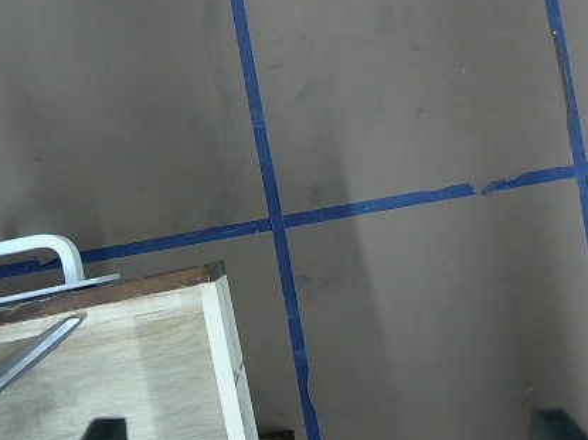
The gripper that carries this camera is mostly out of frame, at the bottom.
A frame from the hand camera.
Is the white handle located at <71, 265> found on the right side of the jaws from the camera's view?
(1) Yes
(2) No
(2)
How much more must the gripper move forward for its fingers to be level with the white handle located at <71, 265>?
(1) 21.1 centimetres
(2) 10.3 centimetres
(1)
